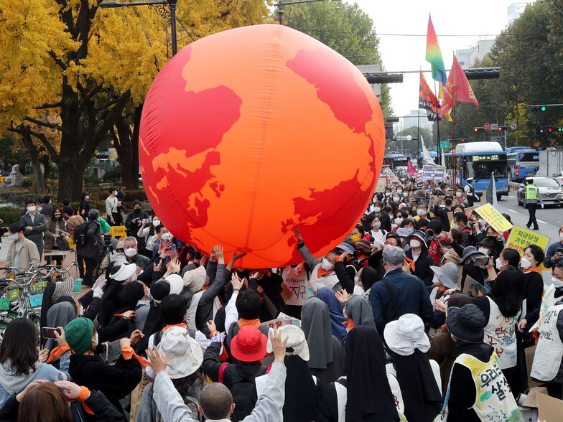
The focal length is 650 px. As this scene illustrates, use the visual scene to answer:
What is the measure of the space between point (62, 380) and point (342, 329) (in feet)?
8.93

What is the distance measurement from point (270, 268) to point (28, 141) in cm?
2855

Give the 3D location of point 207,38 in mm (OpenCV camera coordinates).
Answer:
(-717, -1684, 6398)

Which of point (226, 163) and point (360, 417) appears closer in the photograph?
point (360, 417)

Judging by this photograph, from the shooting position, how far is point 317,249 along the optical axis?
20.5 feet

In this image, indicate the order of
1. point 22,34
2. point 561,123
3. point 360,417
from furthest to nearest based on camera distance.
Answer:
point 561,123
point 22,34
point 360,417

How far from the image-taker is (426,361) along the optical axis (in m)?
4.25

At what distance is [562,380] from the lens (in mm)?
5393

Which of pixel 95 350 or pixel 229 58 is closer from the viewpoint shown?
pixel 95 350

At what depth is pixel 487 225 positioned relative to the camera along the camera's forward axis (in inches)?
426

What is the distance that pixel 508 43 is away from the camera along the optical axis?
203 ft

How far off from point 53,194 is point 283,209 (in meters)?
28.0

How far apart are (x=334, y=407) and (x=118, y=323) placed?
2.51 m

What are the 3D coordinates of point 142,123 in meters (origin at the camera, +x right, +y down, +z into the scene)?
(-1.35, -0.86, 6.39)

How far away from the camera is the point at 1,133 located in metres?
21.5

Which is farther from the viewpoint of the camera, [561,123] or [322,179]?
[561,123]

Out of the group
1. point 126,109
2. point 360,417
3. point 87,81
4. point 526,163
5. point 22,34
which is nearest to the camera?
point 360,417

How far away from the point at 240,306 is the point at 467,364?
1.65 m

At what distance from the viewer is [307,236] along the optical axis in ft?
19.6

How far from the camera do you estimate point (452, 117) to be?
2692 centimetres

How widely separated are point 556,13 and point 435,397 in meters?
43.0

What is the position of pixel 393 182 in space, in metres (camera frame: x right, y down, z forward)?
(5.94, -1.50, 34.54)

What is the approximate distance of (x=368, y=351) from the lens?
3956mm
